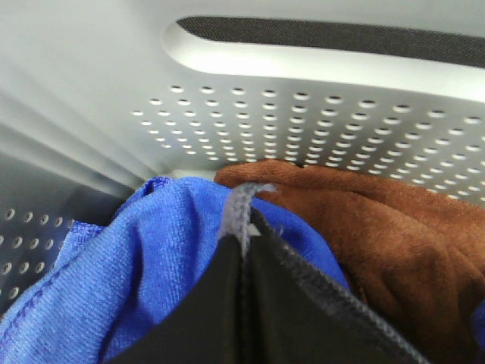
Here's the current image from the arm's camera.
Lining up the fingers on the grey perforated basket at 303,114 means moving them 2.3 centimeters to the right and 4.3 centimeters up.
To point straight at the bright blue cloth at 144,265, the robot's hand shifts in its camera picture down.
Aligning the TCP with the bright blue cloth at 144,265 requires a shift to the left.
To line the gripper up with the brown cloth at 378,234, it needs to move 6.6 centimeters to the right.
The z-distance from the camera to the grey perforated basket at 303,114 is 13.2 centimeters.
In the pointing direction, the distance still to close between the jaws and the brown cloth at 378,234 is 5.2 centimeters.
